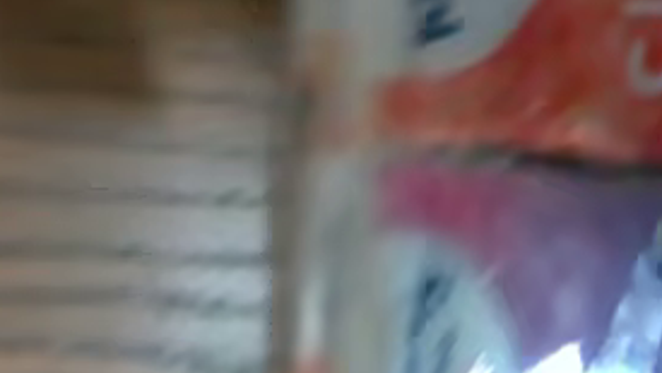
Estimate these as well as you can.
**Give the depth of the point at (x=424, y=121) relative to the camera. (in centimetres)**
9.4

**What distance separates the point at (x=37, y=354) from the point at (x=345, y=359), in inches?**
3.3

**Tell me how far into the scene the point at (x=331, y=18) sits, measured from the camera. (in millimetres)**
100

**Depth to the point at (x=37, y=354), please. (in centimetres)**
16.5

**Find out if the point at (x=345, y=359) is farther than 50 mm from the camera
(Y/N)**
Y

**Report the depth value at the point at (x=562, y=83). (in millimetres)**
89

